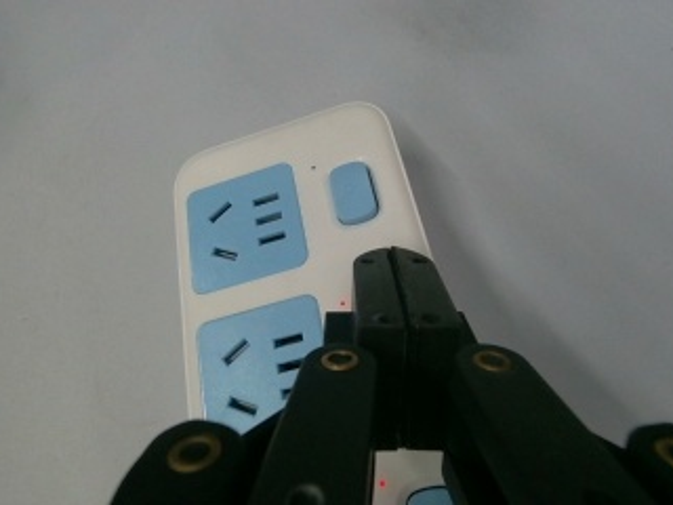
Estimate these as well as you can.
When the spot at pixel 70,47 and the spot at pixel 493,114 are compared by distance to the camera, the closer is the spot at pixel 493,114.
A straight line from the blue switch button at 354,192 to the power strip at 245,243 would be 34 mm long.
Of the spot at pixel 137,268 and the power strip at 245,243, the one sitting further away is the spot at pixel 137,268.
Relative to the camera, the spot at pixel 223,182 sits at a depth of 137 mm.
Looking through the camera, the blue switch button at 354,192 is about 124 mm away.
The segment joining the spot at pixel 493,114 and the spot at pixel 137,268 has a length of 140 mm.
